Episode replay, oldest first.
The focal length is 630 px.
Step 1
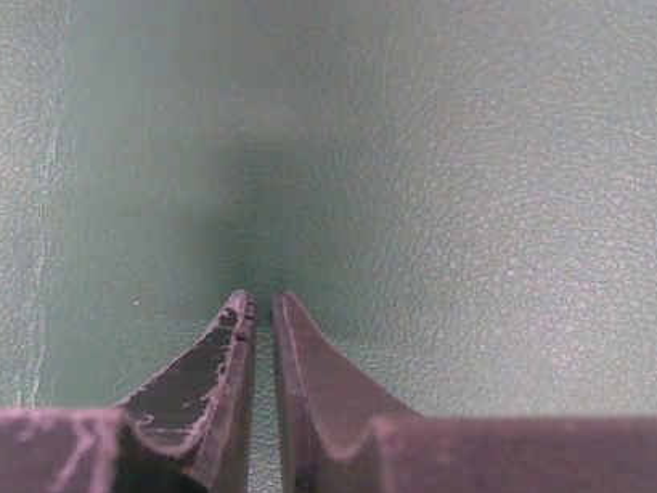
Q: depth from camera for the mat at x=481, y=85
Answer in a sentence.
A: The estimated depth of the mat at x=481, y=85 from the camera is 0.140 m.
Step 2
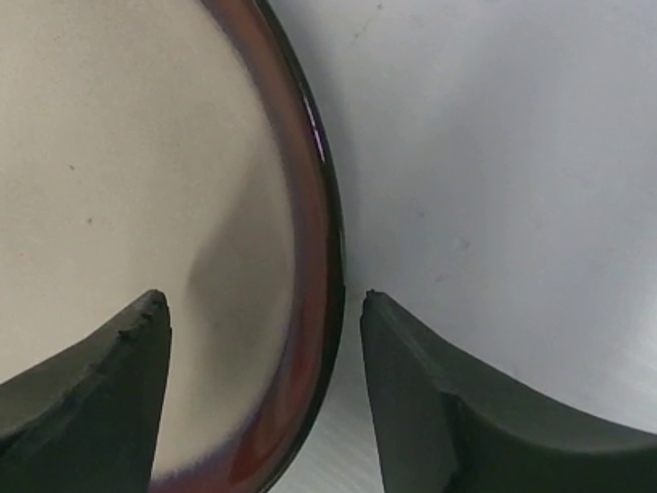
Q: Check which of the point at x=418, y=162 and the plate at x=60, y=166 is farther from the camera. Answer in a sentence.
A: Of the point at x=418, y=162 and the plate at x=60, y=166, the one with the larger depth is the plate at x=60, y=166.
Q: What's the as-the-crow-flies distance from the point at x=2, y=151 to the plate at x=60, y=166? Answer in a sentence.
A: The real-world distance between the point at x=2, y=151 and the plate at x=60, y=166 is approximately 0.022 m.
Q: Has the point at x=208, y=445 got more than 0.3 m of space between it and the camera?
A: No.
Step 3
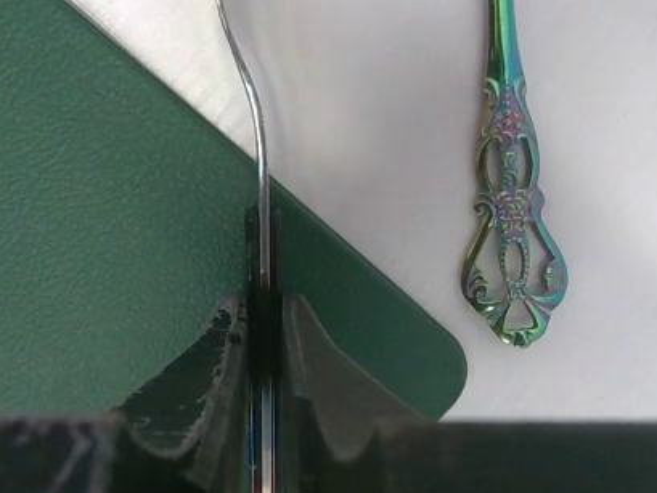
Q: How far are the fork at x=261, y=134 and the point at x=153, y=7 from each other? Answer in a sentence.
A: A string stretched from the fork at x=261, y=134 to the point at x=153, y=7 would measure 0.040 m.
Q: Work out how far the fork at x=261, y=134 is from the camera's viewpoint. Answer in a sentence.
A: The range from the camera to the fork at x=261, y=134 is 0.151 m.
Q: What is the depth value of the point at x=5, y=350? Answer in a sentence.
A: Along the camera's viewing axis, the point at x=5, y=350 is 0.156 m out.
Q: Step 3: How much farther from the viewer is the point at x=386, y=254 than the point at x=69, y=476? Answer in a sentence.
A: The distance from the camera to the point at x=386, y=254 exceeds that to the point at x=69, y=476 by 0.126 m.
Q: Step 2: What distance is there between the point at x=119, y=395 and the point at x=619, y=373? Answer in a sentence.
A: The straight-line distance between the point at x=119, y=395 and the point at x=619, y=373 is 0.107 m.
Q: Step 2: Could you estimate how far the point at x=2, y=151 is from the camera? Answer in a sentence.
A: Along the camera's viewing axis, the point at x=2, y=151 is 0.178 m out.
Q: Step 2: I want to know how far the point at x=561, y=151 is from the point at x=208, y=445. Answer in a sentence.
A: The point at x=561, y=151 and the point at x=208, y=445 sit about 0.120 m from each other.
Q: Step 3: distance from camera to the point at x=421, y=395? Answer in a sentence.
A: The distance between the lens and the point at x=421, y=395 is 0.164 m.
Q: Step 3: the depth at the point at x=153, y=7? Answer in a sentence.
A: The z-distance from the camera to the point at x=153, y=7 is 0.145 m.
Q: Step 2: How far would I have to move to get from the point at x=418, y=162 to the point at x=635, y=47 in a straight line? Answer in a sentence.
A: The direct distance between the point at x=418, y=162 and the point at x=635, y=47 works out to 0.048 m.
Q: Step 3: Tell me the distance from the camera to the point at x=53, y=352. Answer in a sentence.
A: The depth of the point at x=53, y=352 is 0.157 m.
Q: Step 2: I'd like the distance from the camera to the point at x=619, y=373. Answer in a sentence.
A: The range from the camera to the point at x=619, y=373 is 0.143 m.
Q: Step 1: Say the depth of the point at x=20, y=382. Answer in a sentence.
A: The range from the camera to the point at x=20, y=382 is 0.149 m.
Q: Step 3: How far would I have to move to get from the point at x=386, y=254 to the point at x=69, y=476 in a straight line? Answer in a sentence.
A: A straight line from the point at x=386, y=254 to the point at x=69, y=476 would be 0.130 m long.
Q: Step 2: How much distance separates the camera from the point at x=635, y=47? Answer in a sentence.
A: Looking through the camera, the point at x=635, y=47 is about 0.125 m away.
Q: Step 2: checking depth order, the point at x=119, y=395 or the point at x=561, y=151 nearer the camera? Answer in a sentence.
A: For the point at x=119, y=395 versus the point at x=561, y=151, closer to the camera is the point at x=119, y=395.
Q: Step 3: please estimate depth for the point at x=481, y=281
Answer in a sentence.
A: From the lens, the point at x=481, y=281 is about 0.158 m away.
